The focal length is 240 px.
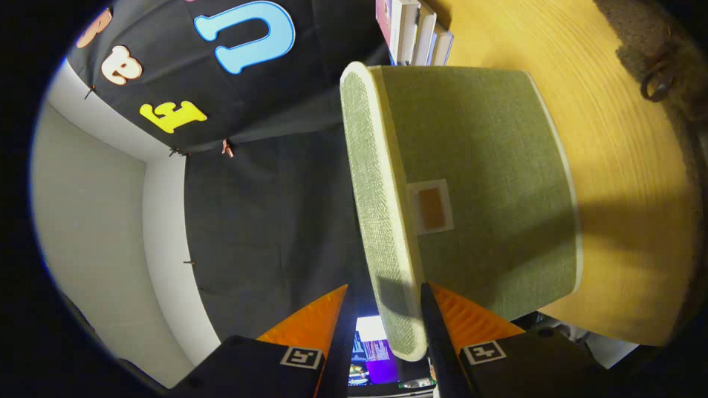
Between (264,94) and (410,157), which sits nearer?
(410,157)

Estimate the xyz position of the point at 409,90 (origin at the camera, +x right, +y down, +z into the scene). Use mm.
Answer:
(37, -87, 152)

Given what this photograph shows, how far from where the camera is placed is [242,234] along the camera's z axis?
1153mm

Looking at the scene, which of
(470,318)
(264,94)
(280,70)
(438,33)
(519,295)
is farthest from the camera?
(264,94)

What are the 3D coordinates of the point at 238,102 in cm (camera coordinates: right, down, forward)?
(-52.6, -46.7, 90.7)

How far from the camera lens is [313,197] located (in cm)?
112.6

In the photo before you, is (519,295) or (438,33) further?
(438,33)

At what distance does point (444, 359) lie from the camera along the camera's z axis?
0.218 feet

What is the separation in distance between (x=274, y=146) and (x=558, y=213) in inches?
48.36

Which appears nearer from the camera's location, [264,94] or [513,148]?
[513,148]

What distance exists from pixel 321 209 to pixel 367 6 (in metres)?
0.950

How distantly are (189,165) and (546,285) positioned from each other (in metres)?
1.656

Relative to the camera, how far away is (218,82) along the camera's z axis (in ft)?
2.408

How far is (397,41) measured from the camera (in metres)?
0.318

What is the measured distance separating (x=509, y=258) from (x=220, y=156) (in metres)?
1.428

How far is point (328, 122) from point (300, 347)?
3.827 ft

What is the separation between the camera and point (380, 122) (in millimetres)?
139

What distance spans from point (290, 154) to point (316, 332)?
1161 mm

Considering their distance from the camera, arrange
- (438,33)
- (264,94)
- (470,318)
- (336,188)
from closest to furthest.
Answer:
(470,318)
(438,33)
(264,94)
(336,188)

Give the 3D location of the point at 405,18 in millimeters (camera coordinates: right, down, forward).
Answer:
(63, -308, 259)

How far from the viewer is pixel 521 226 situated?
15.2 cm

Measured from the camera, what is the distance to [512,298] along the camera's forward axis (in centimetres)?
14.6

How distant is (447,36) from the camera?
11.58 inches
